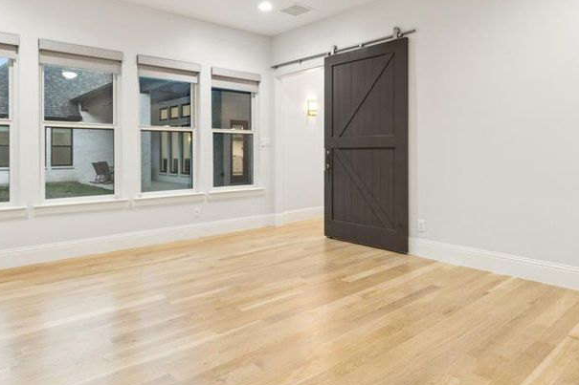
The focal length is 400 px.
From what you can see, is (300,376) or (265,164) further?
(265,164)

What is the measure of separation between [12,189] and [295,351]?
3.56 m

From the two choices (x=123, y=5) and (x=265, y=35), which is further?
(x=265, y=35)

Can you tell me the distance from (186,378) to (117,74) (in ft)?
13.0

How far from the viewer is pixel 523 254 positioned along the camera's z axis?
3.96m

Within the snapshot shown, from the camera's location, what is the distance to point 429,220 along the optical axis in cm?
462

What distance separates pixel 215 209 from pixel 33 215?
235 centimetres

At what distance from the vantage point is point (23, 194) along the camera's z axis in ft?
13.7

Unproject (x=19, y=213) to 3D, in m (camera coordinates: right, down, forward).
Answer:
(-2.88, 0.22, 4.15)

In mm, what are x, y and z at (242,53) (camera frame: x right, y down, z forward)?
(-738, -2187, 6015)

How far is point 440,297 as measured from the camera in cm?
343

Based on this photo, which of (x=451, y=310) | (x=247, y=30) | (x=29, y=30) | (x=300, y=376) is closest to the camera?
(x=300, y=376)

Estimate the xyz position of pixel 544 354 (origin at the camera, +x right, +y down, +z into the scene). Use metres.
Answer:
(1.48, 0.94, 2.52)

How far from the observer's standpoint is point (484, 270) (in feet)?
13.7

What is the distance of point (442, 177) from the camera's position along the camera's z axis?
450 centimetres

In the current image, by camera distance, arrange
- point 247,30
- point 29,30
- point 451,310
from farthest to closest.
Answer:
point 247,30
point 29,30
point 451,310

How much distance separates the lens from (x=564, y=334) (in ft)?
9.21

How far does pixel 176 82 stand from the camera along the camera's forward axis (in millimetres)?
5464

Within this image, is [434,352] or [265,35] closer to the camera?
[434,352]

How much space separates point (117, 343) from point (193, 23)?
4.40m

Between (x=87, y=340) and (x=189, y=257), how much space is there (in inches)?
80.6

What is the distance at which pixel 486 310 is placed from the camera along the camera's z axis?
3.20 meters

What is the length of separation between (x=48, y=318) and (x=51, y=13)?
333 cm
